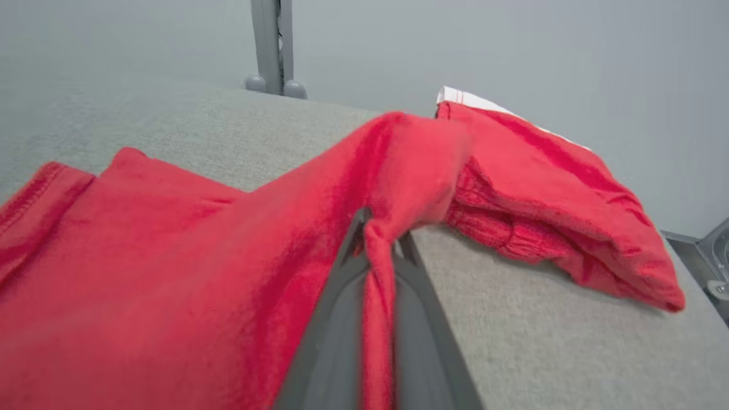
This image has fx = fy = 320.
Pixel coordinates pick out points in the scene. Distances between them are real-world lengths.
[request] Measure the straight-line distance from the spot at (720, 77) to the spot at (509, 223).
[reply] 25.4in
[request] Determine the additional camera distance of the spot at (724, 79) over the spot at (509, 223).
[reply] 11.9in
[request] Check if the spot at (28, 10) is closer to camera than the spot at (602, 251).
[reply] nope
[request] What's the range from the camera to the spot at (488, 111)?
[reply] 10.3in
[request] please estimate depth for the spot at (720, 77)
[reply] 18.8in
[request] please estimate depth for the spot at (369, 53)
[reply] 21.4in
